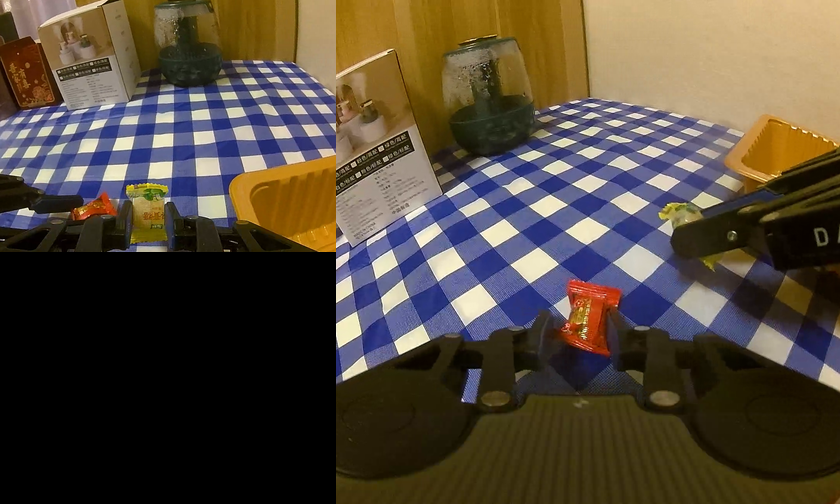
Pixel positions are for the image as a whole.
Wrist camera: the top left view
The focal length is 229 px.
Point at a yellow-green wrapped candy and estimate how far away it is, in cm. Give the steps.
Position in the image: (148, 211)
Endpoints: (146, 183), (151, 241)
Size in pixels = √((151 - 146)² + (241 - 183)²) = 58 px
Actual size ≈ 3.8 cm
Distance from the camera = focal length × actual size / size in pixels = 229 × 3.8 / 58 = 15.0 cm
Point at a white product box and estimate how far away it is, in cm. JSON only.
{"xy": [87, 72], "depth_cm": 37.8}
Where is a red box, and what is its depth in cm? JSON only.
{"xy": [29, 75], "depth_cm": 42.2}
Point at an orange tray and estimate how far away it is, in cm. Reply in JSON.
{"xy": [310, 194], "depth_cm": 14.4}
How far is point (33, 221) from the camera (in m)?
0.234
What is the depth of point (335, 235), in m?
0.148
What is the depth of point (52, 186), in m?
0.276
